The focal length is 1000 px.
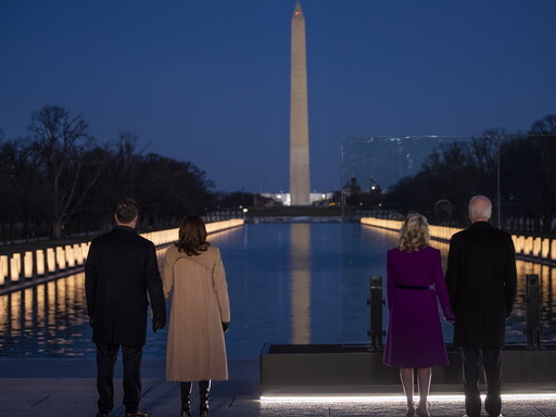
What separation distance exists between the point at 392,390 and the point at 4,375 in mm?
4238

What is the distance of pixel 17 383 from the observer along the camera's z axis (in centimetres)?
970

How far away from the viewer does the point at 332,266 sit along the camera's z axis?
30.9 metres

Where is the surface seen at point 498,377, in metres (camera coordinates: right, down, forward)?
(1.70, 1.30, 7.66)

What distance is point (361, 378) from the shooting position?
8958 millimetres

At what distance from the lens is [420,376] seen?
7.67 meters

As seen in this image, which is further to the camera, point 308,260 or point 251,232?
point 251,232

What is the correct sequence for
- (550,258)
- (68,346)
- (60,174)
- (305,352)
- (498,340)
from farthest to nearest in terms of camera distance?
(60,174) → (550,258) → (68,346) → (305,352) → (498,340)

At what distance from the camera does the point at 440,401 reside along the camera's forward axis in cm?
872

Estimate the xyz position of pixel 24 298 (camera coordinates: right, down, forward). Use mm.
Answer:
(-5594, 1977, 22011)

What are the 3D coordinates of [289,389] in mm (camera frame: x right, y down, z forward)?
(101, 1608, 8872)

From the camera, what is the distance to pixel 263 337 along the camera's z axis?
15.2 meters

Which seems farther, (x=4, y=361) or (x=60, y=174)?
(x=60, y=174)

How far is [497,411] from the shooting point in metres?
7.61

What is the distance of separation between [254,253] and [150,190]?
3560 centimetres

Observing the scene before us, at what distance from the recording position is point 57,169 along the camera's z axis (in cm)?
5816

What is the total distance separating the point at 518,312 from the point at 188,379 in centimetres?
1150

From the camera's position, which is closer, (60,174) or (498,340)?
(498,340)

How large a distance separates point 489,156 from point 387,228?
57.9 inches

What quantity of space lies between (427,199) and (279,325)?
5.72 m

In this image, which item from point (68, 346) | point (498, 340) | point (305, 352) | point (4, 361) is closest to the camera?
point (498, 340)

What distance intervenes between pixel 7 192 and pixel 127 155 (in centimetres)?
2423

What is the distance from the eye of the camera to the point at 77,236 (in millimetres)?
65496
